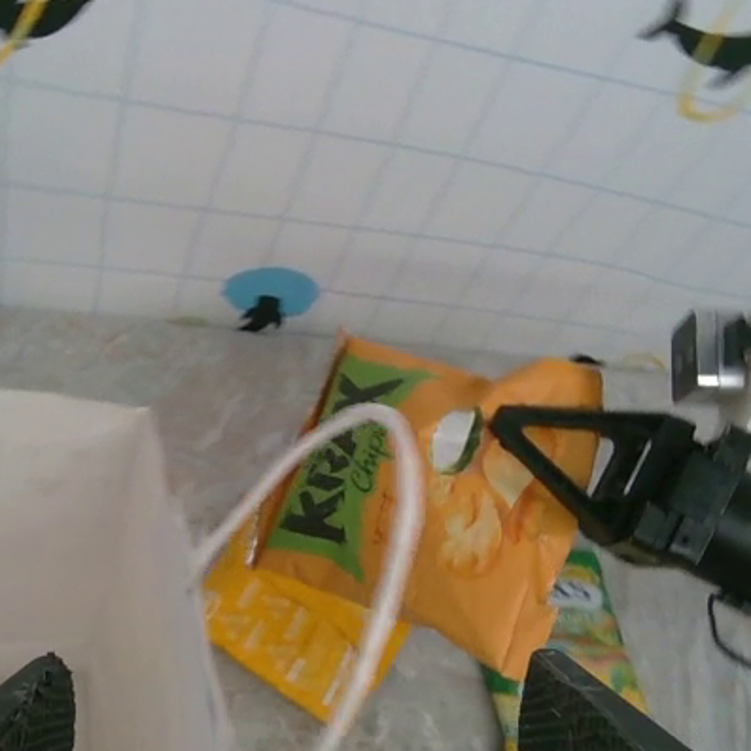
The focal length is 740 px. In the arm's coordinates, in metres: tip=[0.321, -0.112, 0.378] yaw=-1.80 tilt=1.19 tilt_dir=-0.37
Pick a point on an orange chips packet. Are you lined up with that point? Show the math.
Orange chips packet: at (481, 528)
Going straight down, the gripper lands: below the picture
Gap right in the picture ~ 0.155 m
Gap up in the picture ~ 0.160 m
Picture right, in the arm's axes = (cos(yaw), sin(yaw)) = (cos(-1.80), sin(-1.80)) = (-0.227, -0.974)
Picture up, in the arm's axes = (-sin(yaw), cos(yaw)) = (0.974, -0.227)
Move = gap right * picture right + gap up * picture up = 0.155 * (-0.227, -0.974) + 0.160 * (0.974, -0.227) = (0.121, -0.187) m
Goal = tip + move = (0.321, -0.112) + (0.121, -0.187) = (0.442, -0.299) m
Distance to move = sqrt(0.121**2 + (-0.187)**2) = 0.223 m
Lined up (within 0.02 m)? 0.223 >= 0.02, so no
